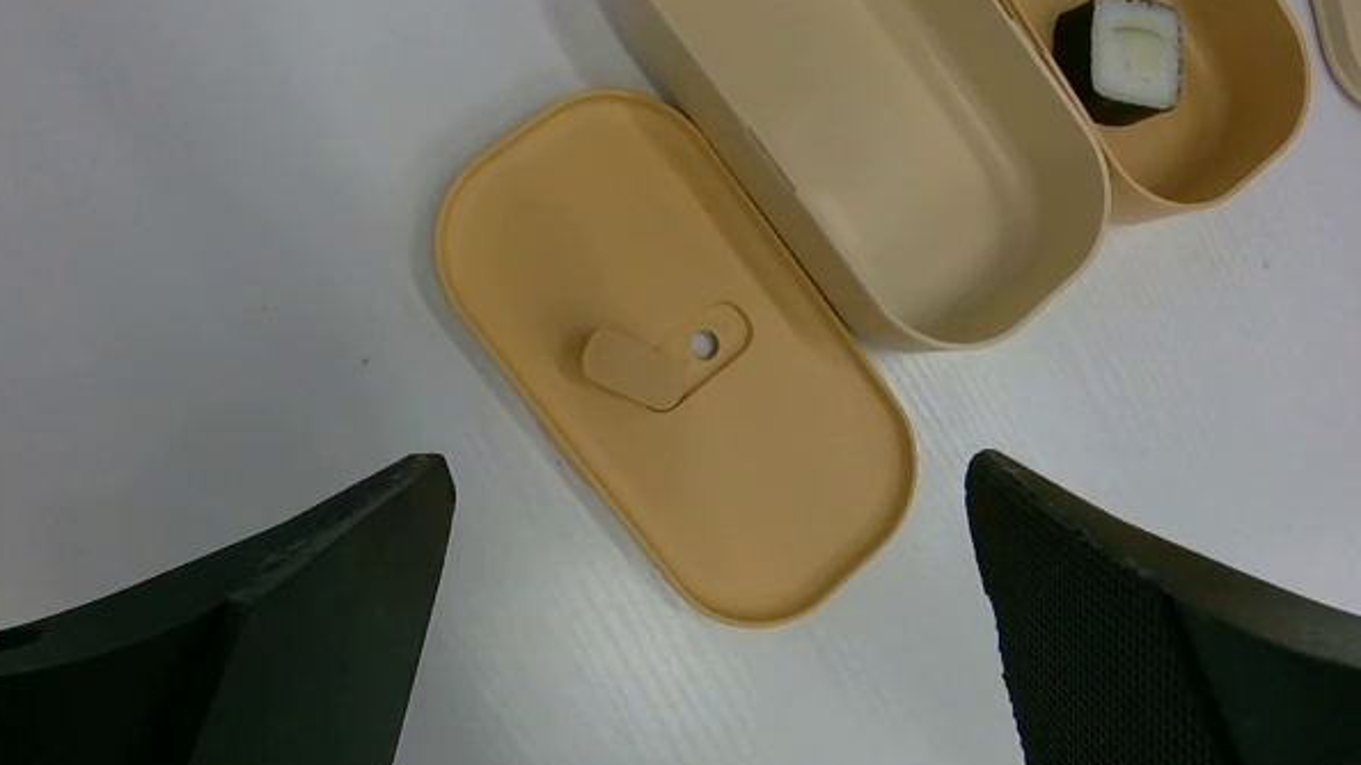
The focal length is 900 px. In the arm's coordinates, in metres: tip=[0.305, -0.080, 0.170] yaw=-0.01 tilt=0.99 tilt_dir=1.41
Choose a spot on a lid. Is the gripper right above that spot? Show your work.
Lid: at (608, 262)
Spot straight below the gripper: (601, 463)
Error right in the image ≈ 0.001 m
Error up in the image ≈ 0.066 m
Image right, in the arm's axes = (cos(yaw), sin(yaw)) = (cos(-0.01), sin(-0.01)) = (1.000, -0.010)
Image up, in the arm's axes = (-sin(yaw), cos(yaw)) = (0.010, 1.000)
Move = error right × image right + error up × image up = 0.001 × (1.000, -0.010) + 0.066 × (0.010, 1.000) = (0.002, 0.066) m
New position = tip + move = (0.305, -0.080) + (0.002, 0.066) = (0.307, -0.014) m
Length of the move = √(0.002² + 0.066²) = 0.066 m
Lined up (within 0.02 m)? 0.066 ≥ 0.02, so no
